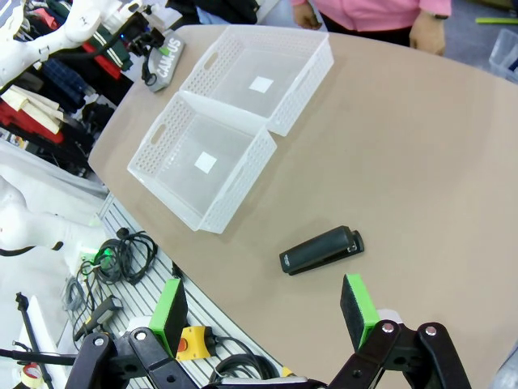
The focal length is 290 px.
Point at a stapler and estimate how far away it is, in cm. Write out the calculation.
Position in the image: (322, 249)
Endpoints: (281, 263), (360, 235)
Size in pixels = √((360 - 281)² + (263 - 235)²) = 84 px
Physical size ≈ 12.1 cm
Distance from the camera = focal length · physical size / size in pixels = 290 · 12.1 / 84 = 41.8 cm
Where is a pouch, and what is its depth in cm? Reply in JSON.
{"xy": [168, 63], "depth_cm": 79.7}
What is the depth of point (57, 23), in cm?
117.7
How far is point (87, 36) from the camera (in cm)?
60.5
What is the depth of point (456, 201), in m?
0.355
